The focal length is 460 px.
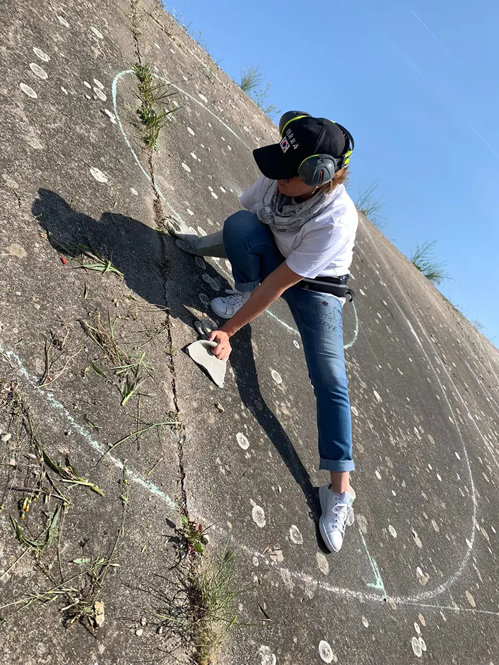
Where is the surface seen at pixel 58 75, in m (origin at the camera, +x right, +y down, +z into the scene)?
(-1.19, -1.59, 2.88)

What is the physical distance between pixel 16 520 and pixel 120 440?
45 cm

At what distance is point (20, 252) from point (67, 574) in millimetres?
1236

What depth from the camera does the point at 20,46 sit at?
2.74m

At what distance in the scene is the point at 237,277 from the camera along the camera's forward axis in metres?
2.73

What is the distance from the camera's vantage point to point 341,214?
2232 mm

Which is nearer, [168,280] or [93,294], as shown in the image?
[93,294]

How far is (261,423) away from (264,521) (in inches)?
20.7

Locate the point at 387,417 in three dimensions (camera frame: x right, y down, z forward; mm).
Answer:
(1081, 667, 3645)

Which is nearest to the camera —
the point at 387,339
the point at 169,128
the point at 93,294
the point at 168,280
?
the point at 93,294

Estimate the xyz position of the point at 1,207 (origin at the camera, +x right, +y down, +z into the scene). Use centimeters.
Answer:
(-104, -52, 194)

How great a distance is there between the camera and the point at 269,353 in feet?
9.57

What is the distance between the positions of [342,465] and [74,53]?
10.6 ft

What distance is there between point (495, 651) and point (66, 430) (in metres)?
2.86

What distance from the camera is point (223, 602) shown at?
156 centimetres

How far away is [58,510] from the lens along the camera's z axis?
1.41m

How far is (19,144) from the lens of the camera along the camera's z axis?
88.1 inches

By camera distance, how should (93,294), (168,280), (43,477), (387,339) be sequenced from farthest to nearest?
(387,339) > (168,280) > (93,294) > (43,477)

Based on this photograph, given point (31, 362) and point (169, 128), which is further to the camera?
point (169, 128)

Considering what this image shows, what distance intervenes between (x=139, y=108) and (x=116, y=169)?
3.00ft

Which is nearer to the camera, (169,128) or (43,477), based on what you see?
(43,477)

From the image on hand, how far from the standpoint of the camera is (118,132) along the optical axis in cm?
304

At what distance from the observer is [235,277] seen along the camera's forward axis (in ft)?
9.02
